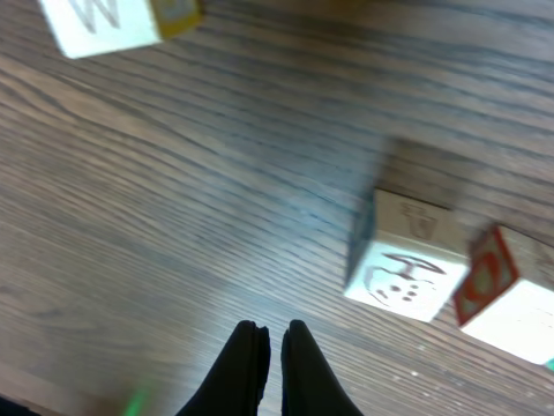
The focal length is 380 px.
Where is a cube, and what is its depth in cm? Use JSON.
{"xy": [409, 247], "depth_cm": 11.6}
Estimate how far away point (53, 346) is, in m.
0.279
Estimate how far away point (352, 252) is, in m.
0.141
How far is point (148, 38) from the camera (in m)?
0.096
